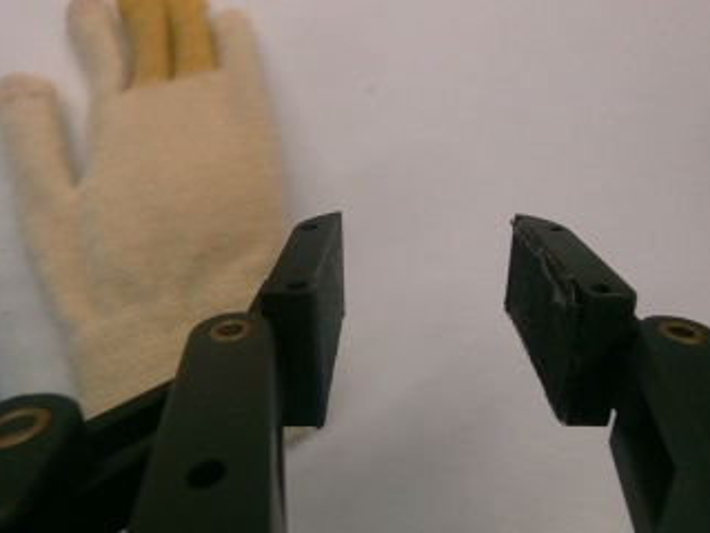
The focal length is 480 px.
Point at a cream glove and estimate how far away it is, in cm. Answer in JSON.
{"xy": [156, 232], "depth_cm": 15.3}
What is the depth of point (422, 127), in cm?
21.8
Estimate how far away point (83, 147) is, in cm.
18.6
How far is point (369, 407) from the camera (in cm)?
17.6
